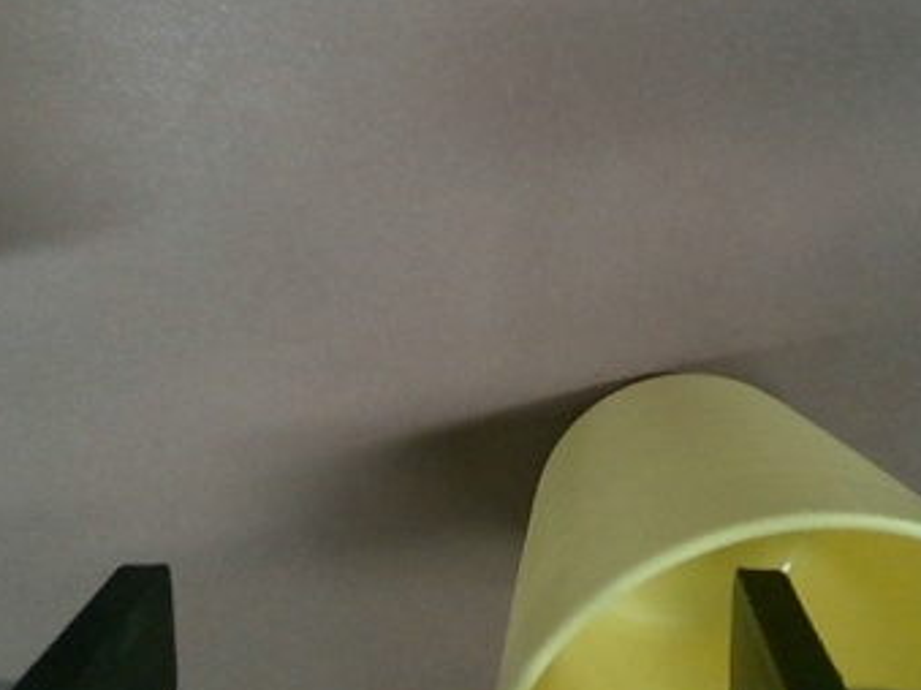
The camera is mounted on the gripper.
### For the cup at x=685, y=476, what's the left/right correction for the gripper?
Right: 0.033 meters.

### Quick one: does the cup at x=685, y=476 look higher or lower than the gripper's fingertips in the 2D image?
Higher.

